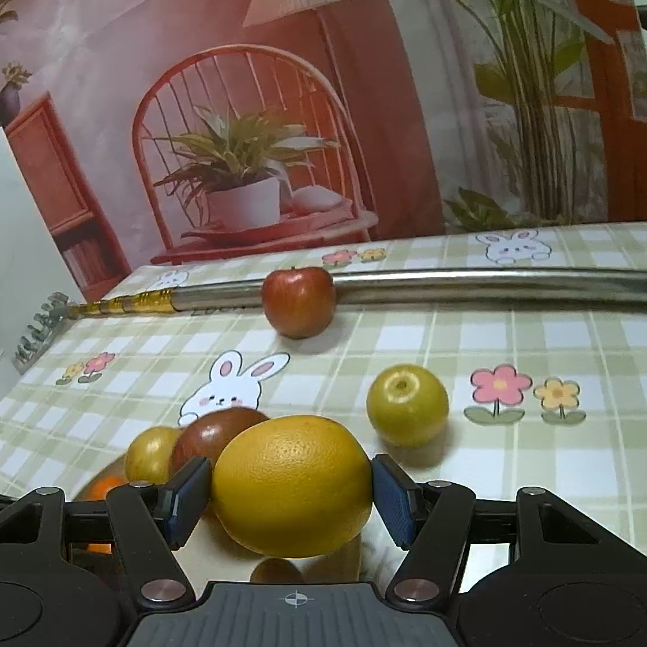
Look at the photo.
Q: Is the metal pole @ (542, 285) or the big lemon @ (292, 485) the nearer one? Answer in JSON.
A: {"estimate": "big lemon"}
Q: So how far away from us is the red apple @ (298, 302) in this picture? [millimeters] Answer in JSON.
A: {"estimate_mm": 337}
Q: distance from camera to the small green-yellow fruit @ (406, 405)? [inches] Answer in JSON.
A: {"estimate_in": 8.8}
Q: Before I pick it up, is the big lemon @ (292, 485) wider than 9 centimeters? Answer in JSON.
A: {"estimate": false}
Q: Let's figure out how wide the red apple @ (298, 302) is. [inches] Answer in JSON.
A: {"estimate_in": 2.4}
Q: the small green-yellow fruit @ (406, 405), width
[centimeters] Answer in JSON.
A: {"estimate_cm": 4.6}
